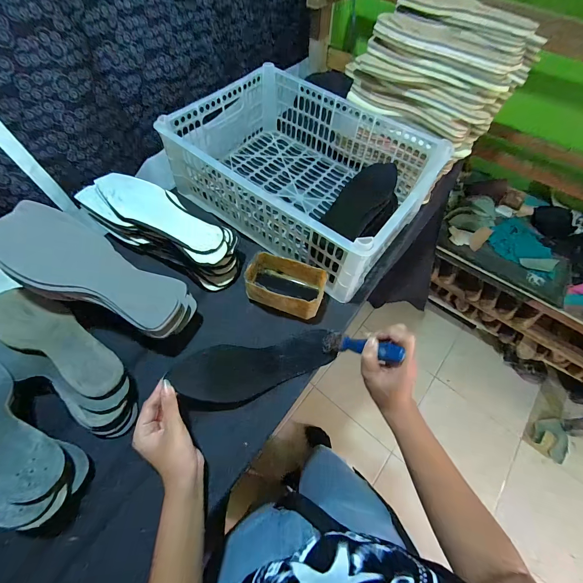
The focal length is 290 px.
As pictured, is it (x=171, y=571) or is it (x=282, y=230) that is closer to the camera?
(x=171, y=571)

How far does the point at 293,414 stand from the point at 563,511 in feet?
3.508

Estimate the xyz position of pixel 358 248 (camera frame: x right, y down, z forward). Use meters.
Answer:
(0.090, -0.058, 0.384)

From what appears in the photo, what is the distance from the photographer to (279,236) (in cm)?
50.5

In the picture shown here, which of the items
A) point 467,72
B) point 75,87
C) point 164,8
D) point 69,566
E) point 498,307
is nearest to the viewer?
point 69,566

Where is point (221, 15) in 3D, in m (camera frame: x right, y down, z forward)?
(-0.165, -0.656, 0.677)

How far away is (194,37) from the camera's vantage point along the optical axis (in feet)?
2.136

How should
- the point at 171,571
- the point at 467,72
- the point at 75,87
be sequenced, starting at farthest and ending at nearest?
the point at 75,87, the point at 467,72, the point at 171,571

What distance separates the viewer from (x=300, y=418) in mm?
1227

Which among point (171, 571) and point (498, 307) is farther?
point (498, 307)

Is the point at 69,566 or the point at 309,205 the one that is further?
the point at 309,205

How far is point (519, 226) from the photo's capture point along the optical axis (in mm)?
937

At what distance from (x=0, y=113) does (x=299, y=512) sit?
2.499 ft

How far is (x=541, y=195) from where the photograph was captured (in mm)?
1029

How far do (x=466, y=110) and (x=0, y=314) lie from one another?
2.644 ft

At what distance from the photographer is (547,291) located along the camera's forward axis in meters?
0.847

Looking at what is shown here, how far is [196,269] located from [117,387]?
21.2cm

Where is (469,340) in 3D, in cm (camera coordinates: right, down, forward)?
(92.0, 25.5, 147.4)

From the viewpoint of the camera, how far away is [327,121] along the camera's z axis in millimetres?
611

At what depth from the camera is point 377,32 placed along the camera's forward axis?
497 mm

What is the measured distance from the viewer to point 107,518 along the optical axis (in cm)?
35.8

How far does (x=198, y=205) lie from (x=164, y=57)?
344mm

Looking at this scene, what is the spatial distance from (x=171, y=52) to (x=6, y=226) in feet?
1.732
